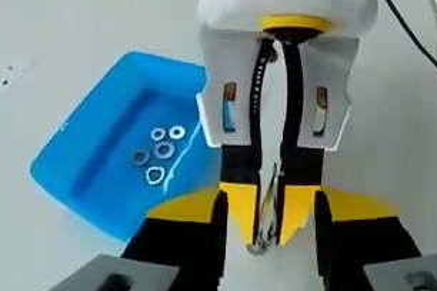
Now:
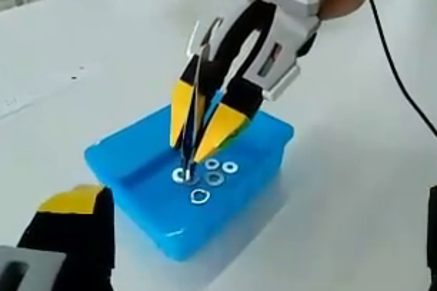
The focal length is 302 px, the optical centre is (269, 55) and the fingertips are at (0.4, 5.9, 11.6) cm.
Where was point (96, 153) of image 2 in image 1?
[42, 165]
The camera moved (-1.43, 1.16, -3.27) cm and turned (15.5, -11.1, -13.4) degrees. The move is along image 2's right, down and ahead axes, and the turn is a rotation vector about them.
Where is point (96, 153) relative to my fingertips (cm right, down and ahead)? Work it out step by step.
Match in image 1: (42, 165)
Lens distortion: too large to triangulate
Depth ≈ 22.7 cm
Right of the camera ≈ -15.4 cm
Down from the camera ≈ 8.7 cm
Offset = (right, down, depth) - fingertips = (-15.4, 8.7, 22.7) - (0.4, 5.9, 11.6) = (-15.8, 2.8, 11.1) cm
Is that point where the fingertips would close? no
